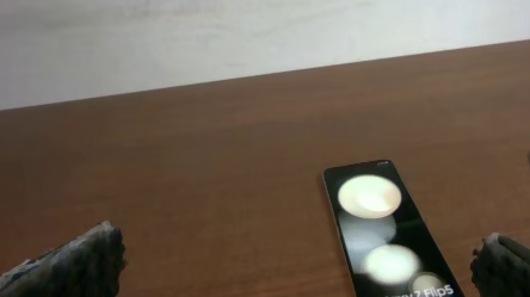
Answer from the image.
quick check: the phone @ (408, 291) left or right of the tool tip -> right
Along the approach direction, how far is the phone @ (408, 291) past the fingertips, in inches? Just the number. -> 4.5
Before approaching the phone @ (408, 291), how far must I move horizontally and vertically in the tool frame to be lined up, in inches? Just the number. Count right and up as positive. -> [2.8, -6.0]
